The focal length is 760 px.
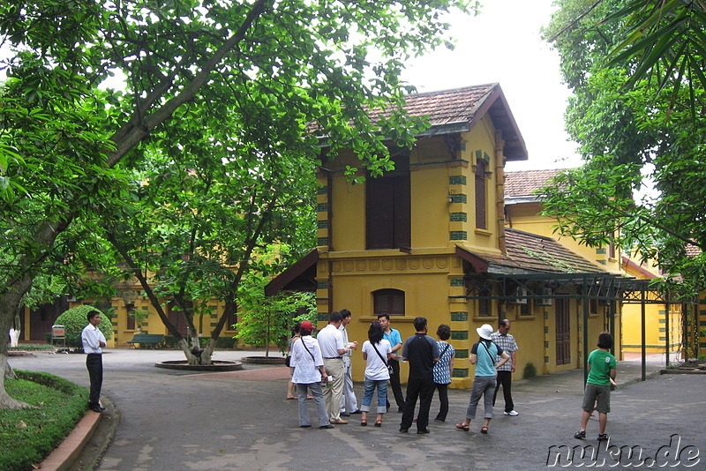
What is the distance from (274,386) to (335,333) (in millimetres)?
7097

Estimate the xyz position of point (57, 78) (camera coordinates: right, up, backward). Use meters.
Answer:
(-4.00, 2.12, -10.32)

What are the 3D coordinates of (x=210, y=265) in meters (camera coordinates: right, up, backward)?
(-4.25, -0.88, -22.69)

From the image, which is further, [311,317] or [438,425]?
[311,317]

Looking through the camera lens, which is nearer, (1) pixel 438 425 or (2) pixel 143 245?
(1) pixel 438 425

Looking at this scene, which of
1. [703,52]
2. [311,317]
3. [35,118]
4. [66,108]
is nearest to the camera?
[703,52]

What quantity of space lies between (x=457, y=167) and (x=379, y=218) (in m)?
2.46

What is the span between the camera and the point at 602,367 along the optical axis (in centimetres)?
1086

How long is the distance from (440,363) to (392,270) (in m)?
6.88

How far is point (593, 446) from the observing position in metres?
10.6

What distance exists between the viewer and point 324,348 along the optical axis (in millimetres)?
12625

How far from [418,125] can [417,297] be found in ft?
15.5

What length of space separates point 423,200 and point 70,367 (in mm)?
13989

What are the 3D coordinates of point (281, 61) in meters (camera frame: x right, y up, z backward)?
(-1.43, 3.50, -15.31)

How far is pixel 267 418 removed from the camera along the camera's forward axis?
43.9 feet

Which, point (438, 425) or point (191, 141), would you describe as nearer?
point (438, 425)

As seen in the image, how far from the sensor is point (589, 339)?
27.8 metres

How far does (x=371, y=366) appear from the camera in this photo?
12625mm

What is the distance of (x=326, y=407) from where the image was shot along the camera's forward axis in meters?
13.4

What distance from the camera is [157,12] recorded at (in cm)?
1215

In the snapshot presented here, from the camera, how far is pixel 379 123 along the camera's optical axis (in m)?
15.9

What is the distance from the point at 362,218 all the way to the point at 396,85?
5.02 m

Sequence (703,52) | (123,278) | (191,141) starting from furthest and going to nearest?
(123,278) > (191,141) > (703,52)
